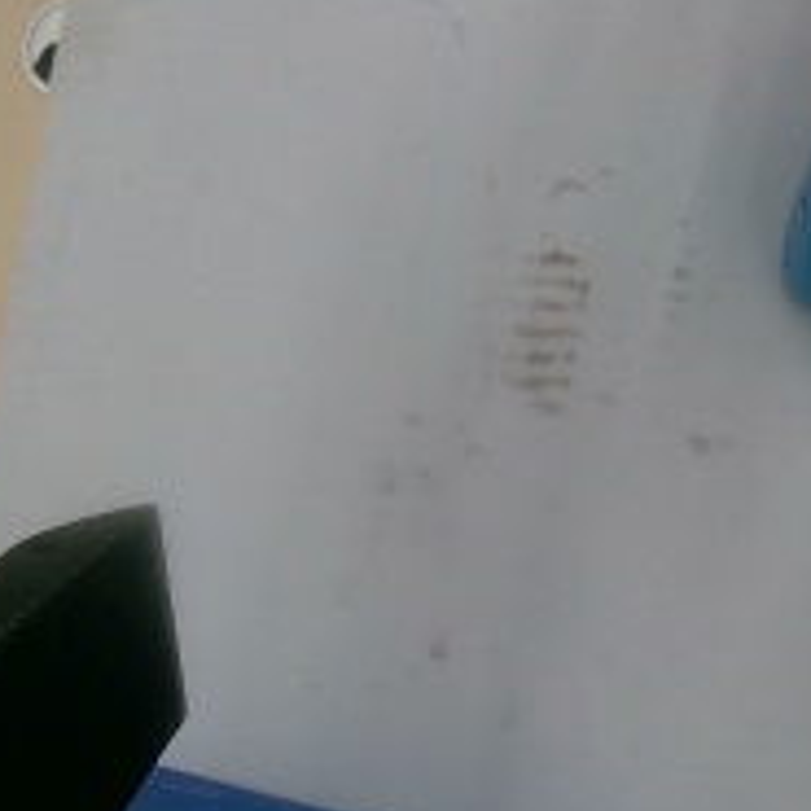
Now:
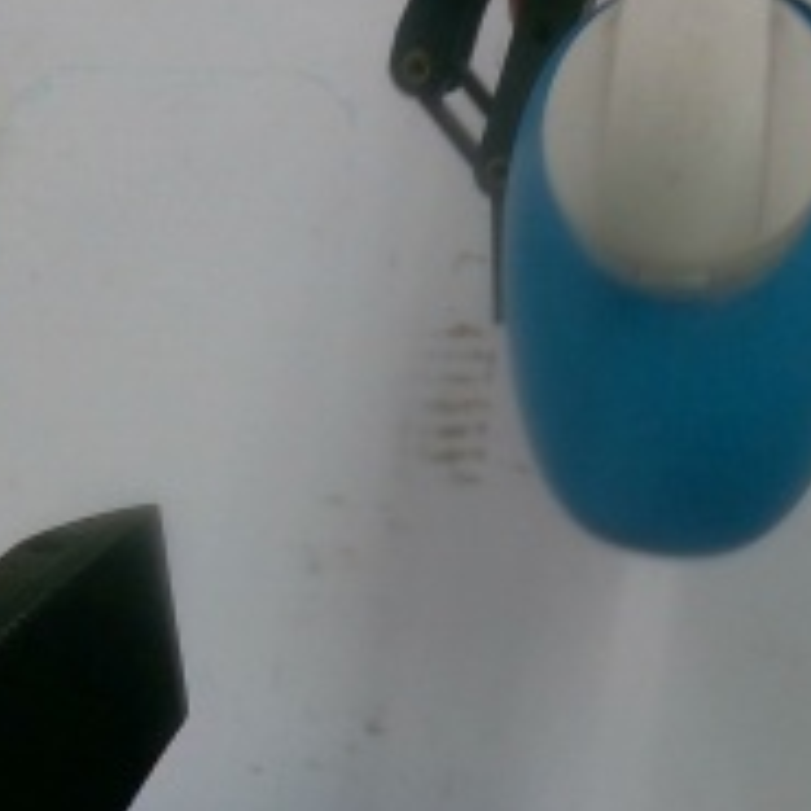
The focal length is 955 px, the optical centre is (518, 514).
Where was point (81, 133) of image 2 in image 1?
[185, 37]
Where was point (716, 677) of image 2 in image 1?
[793, 625]
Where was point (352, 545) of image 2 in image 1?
[429, 466]
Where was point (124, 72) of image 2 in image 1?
out of view
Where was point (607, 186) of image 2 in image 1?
moved
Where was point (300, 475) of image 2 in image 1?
[380, 392]
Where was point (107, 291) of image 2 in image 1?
[199, 196]
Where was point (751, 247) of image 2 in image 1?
moved
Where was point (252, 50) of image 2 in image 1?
out of view
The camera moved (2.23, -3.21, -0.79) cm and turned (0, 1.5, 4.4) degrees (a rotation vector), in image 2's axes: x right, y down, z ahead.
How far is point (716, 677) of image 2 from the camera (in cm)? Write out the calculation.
Match in image 1: (793, 625)
Lens distortion: small
Without the rotation = (793, 625) rotated by (0, -1.5, -4.4) degrees = (774, 604)
Disparity in y = 604 - 677 = -73 px
Pixels from centre = 604 - 514 = 90 px
Depth = (focal length × move down - pixels from centre × move ahead) / disparity = (955 × (-3.21) - 90 × (-0.79)) / (-73) = (-3065.55 - (-71.1)) / (-73) = -2994.45 / (-73) = 41.0 cm
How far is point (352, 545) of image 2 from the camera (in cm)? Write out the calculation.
Match in image 1: (429, 466)
Lens distortion: small
Without the rotation = (429, 466) rotated by (0, -1.5, -4.4) degrees = (400, 474)
Disparity in y = 474 - 545 = -71 px
Pixels from centre = 474 - 514 = -40 px
Depth = (focal length × move down - pixels from centre × move ahead) / disparity = (955 × (-3.21) - (-40) × (-0.79)) / (-71) = (-3065.55 - 31.6) / (-71) = -3097.15 / (-71) = 43.6 cm
